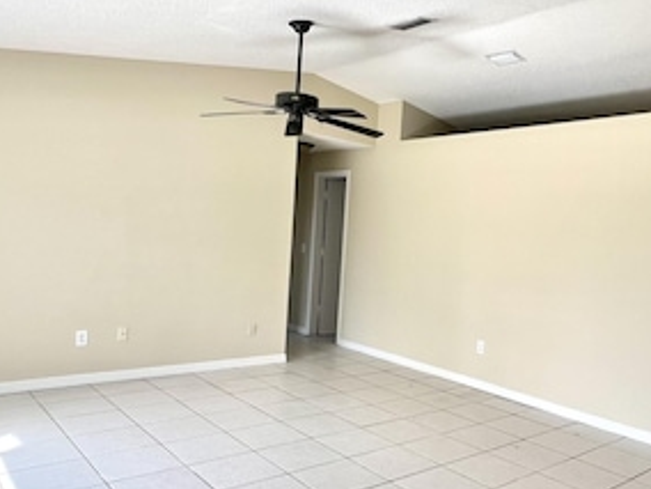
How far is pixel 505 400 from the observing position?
500 cm

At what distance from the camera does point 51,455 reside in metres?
3.90

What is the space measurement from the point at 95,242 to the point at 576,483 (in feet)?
14.0

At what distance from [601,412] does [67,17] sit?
186 inches

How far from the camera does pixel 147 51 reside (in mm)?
5174

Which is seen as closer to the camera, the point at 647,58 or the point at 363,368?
the point at 647,58

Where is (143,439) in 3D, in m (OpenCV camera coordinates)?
(-1.14, 1.29, 4.15)

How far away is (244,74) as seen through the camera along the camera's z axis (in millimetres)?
5838

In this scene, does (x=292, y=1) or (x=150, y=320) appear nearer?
(x=292, y=1)

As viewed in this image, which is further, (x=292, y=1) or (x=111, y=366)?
(x=111, y=366)

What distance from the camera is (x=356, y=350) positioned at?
6.86m

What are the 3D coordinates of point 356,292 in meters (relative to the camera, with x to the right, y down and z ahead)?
(0.44, 0.57, 6.92)

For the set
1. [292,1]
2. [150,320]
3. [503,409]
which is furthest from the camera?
[150,320]

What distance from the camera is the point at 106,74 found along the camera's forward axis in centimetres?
536

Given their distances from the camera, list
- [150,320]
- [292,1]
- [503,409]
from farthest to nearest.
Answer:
[150,320], [503,409], [292,1]

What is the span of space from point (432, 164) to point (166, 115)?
8.31 feet

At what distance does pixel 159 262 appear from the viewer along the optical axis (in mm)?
5690

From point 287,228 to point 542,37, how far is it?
3.22 metres

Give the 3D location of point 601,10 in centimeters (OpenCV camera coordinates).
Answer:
(175, -147, 344)

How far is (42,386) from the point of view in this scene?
5278mm

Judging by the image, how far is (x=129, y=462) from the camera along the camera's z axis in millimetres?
3766

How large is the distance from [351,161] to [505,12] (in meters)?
3.53

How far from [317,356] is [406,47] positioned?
349 cm
